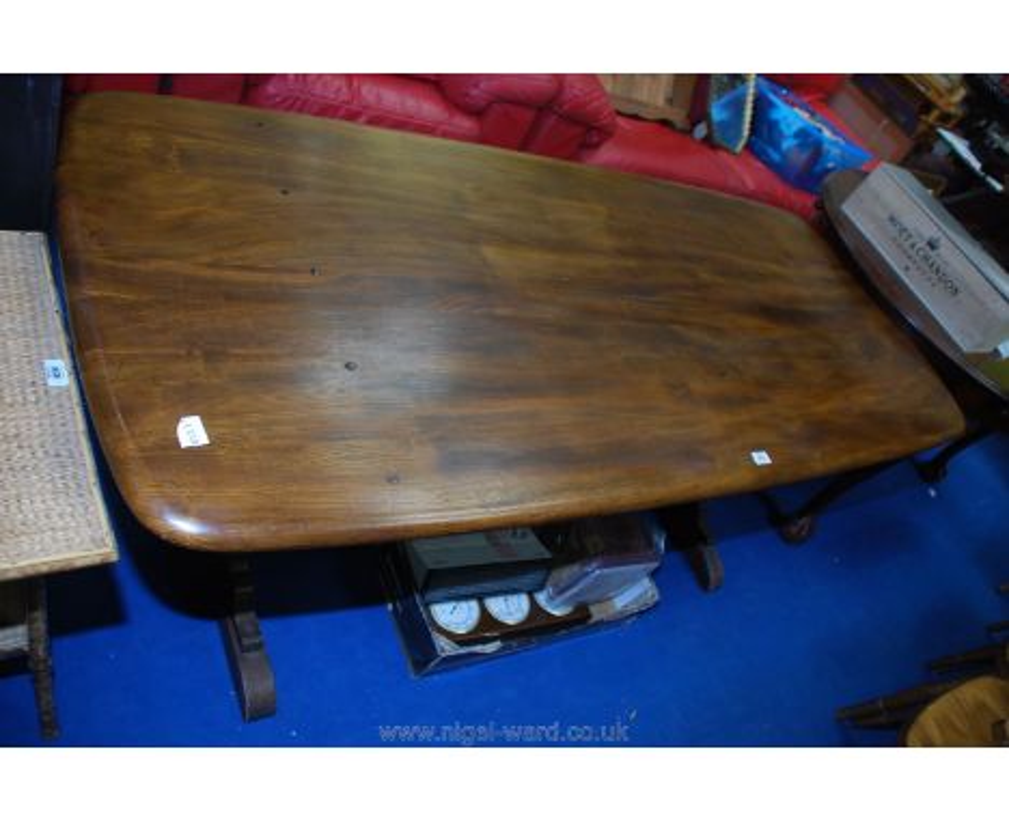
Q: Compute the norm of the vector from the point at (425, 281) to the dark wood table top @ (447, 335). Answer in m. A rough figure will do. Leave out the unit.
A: 0.14
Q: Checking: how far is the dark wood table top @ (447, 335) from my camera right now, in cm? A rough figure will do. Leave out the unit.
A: 189
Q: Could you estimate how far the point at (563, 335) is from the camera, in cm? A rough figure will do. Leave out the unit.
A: 201
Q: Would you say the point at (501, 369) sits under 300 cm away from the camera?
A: yes
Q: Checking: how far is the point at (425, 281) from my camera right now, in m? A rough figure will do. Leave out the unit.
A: 1.96
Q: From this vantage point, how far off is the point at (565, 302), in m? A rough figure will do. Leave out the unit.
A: 2.08
